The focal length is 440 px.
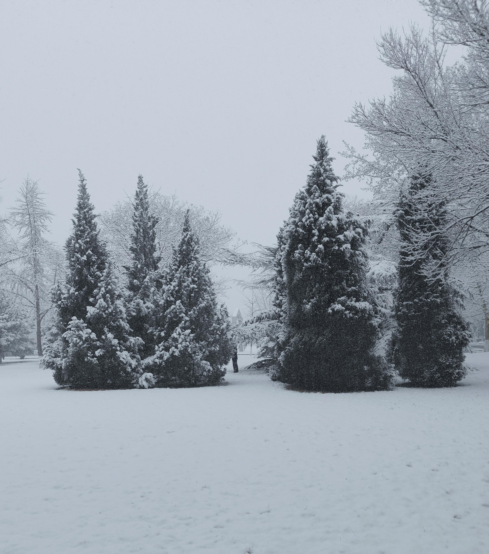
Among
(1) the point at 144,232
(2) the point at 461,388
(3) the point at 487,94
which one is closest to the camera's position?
(3) the point at 487,94

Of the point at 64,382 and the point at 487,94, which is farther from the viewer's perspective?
the point at 64,382

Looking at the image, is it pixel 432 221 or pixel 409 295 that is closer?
pixel 432 221

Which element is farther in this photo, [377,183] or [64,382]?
[377,183]

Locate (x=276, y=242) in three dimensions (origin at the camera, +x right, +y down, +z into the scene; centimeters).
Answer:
(157, -169, 2192)

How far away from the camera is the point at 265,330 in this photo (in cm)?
1792

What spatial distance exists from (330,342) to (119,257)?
18.9m

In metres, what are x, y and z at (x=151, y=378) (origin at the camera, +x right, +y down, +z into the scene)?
(-3.13, 3.42, 14.90)

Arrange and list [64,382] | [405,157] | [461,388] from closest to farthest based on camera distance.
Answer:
[405,157] → [461,388] → [64,382]

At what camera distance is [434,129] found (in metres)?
8.90

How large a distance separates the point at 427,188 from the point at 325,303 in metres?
4.54

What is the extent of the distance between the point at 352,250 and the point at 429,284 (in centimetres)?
245

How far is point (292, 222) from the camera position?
14352 millimetres

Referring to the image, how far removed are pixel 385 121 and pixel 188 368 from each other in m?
9.81

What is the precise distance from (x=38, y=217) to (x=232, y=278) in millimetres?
14571

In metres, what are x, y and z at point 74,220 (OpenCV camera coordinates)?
(-6.24, -2.09, 16.30)

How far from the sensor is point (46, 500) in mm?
4961

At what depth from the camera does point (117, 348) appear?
14930 millimetres

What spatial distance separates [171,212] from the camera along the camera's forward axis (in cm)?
2998

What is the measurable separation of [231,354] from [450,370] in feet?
23.4

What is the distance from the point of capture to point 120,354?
48.4 feet

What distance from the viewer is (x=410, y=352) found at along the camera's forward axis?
13.7 metres

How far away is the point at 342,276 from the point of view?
44.5 feet
